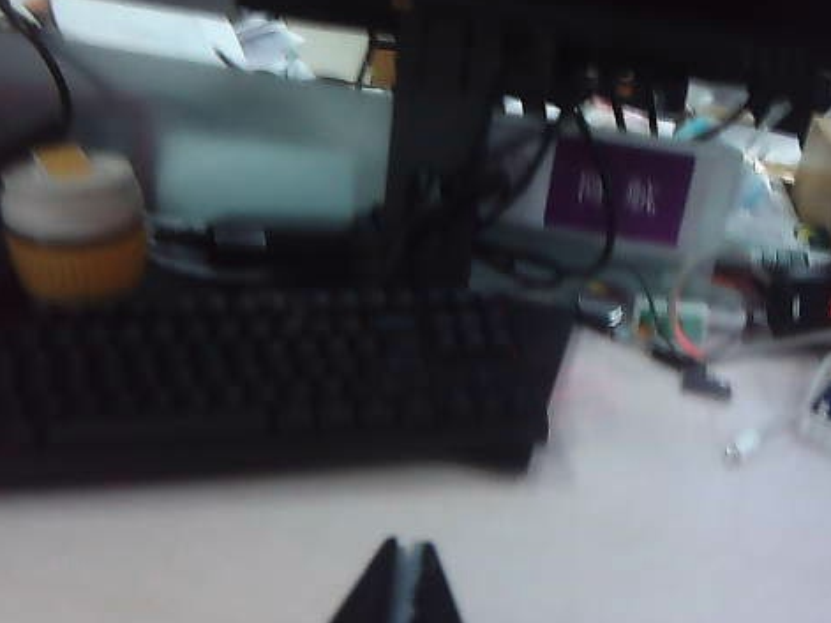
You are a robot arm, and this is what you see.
What distance along the pointing axis separates the jaws from the black keyboard at [224, 371]?
Options: 19.5 centimeters | 32.2 centimeters | 53.1 centimeters | 11.9 centimeters
32.2 centimeters
Give me the side offset to the black keyboard at [224, 371], measured from the fingertips.
Options: 15.3 centimeters to the right | 15.3 centimeters to the left
15.3 centimeters to the left
